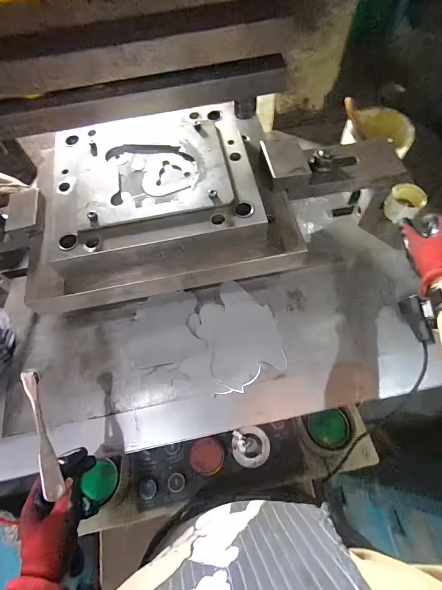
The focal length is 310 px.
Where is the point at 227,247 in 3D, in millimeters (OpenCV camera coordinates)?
(10, -72, 474)

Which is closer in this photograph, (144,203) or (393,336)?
(144,203)

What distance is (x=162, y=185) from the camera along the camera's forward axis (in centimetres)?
49.2

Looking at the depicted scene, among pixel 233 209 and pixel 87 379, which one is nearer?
pixel 233 209

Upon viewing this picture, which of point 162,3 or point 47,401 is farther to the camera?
point 47,401

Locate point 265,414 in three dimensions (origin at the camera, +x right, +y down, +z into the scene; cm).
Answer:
(7.6, 20.4, 52.8)

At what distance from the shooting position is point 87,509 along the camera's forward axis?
15.99 inches

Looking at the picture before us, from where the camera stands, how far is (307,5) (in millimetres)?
591

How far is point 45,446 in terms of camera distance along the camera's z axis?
1.263 feet

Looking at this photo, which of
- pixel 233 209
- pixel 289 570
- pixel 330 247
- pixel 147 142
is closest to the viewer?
pixel 289 570

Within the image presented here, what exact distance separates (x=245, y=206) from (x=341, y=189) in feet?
0.663

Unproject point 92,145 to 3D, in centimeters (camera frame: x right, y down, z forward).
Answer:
(-22.2, -26.0, 53.7)

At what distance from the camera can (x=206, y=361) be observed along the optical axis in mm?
545

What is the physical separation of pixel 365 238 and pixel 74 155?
0.584m

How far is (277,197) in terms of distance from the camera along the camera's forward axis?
1.751 feet

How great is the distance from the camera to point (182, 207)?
0.471 metres

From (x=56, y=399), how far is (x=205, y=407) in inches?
10.58

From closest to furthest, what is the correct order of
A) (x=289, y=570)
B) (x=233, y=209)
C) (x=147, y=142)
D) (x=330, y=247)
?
(x=289, y=570) < (x=233, y=209) < (x=147, y=142) < (x=330, y=247)

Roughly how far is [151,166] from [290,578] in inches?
20.80

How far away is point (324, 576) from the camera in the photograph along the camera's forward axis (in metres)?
0.197

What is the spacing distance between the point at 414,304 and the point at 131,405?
48.8cm

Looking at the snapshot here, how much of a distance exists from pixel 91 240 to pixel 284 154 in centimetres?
35.4

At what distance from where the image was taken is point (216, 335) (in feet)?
1.826
